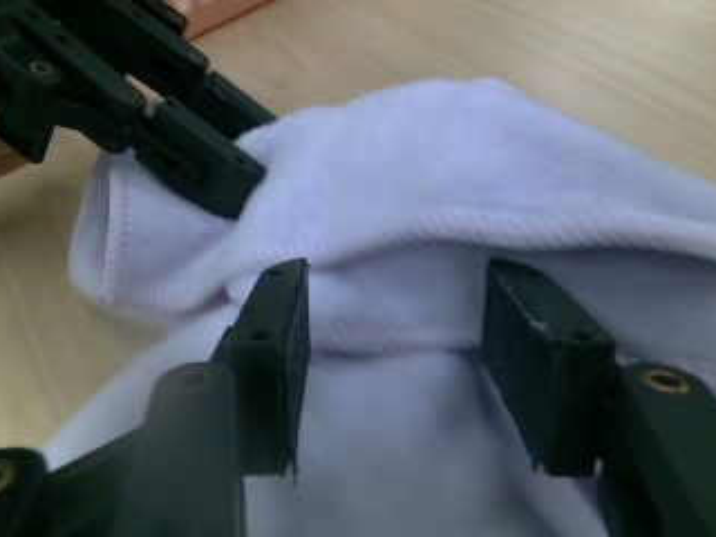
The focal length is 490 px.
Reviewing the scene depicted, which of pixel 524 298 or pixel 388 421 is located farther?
pixel 388 421

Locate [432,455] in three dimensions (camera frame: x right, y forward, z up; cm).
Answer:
(1.8, 11.6, -4.5)

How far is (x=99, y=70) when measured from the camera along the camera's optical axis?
141 mm

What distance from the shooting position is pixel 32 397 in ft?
0.58

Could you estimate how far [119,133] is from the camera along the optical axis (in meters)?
0.15

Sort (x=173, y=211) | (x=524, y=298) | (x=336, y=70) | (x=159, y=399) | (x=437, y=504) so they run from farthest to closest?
(x=336, y=70) → (x=173, y=211) → (x=437, y=504) → (x=524, y=298) → (x=159, y=399)

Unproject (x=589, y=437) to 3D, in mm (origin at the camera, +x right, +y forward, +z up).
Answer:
(35, 74, -26)

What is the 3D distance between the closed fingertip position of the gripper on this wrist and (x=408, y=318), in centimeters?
1.5

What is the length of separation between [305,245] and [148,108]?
73 mm

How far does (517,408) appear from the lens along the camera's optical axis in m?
0.09

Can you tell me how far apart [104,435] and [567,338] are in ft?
0.45

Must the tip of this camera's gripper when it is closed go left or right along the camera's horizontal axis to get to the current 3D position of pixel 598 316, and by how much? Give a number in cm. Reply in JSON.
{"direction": "right", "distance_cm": 3.8}

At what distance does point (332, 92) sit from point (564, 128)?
0.17m

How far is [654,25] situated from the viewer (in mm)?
246

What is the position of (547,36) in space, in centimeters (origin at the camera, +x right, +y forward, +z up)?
(9.9, 25.4, 12.2)

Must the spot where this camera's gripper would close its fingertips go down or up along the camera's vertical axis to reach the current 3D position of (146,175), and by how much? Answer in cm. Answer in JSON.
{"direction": "up", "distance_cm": 3.8}

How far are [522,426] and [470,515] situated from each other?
0.04 metres

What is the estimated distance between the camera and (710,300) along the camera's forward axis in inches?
3.38

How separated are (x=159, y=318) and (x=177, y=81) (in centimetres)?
8.9

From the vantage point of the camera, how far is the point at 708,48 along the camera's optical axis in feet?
0.76

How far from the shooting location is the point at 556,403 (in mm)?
73

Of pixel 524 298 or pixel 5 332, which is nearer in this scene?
pixel 524 298

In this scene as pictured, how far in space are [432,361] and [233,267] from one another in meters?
0.06

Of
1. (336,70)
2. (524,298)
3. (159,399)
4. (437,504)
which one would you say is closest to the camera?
(159,399)

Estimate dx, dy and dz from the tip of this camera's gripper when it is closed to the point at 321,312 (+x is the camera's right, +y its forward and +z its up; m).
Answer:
(-0.017, 0.011, -0.005)

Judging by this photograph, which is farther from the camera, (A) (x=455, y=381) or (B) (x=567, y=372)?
(A) (x=455, y=381)

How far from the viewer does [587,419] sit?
0.07 metres
